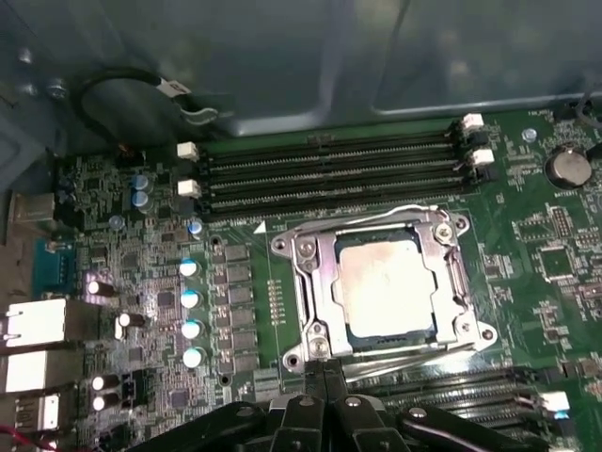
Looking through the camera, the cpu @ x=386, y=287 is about 176 millimetres away.
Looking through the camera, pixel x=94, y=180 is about 196 millimetres away.
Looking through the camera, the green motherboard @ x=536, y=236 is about 193 millimetres away.
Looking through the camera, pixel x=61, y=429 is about 153 millimetres away.
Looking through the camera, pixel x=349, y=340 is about 173 millimetres away.
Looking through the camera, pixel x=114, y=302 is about 179 millimetres away.
